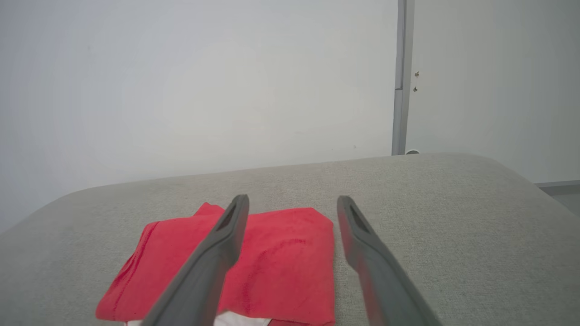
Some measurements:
<question>Checking: how far is the spot at (477, 274) from my camera right now in centimetres? Digits only.</question>
<answer>20.6</answer>
<question>I want to know how far the spot at (354, 36) is from the camera. Use centimetres. Digits only.</question>
<answer>52.1</answer>
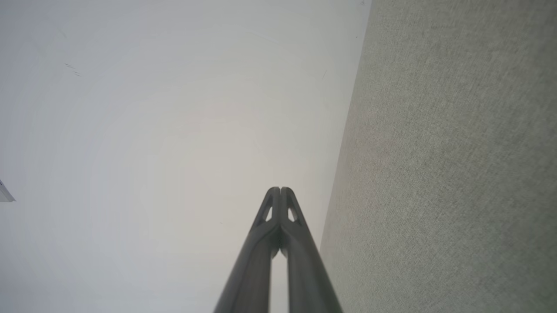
<question>Checking: how far is the spot at (408, 136) from my camera right now in centimetres? Digits only.</question>
<answer>19.7</answer>
<question>I want to know how far the spot at (492, 301) is from the camera. Use centimetres. Digits only.</question>
<answer>12.3</answer>
